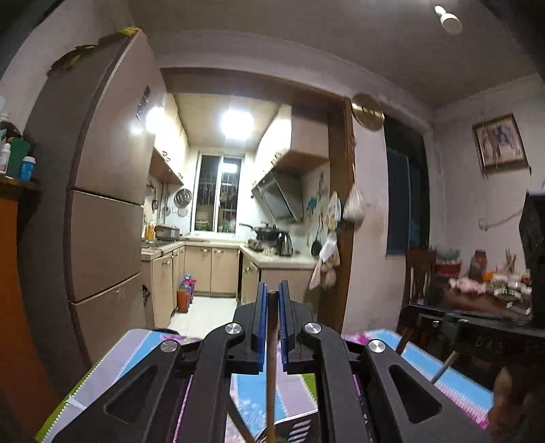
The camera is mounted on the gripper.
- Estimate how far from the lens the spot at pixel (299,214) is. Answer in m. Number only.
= 2.24
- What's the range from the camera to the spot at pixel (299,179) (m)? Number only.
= 2.27
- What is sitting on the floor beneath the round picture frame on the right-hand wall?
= The picture frame on the right-hand wall is rectangular, not round.
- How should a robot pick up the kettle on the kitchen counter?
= By its handle, keeping it upright
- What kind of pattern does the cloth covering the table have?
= Colourful stripes
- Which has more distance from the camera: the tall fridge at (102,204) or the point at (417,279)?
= point at (417,279)
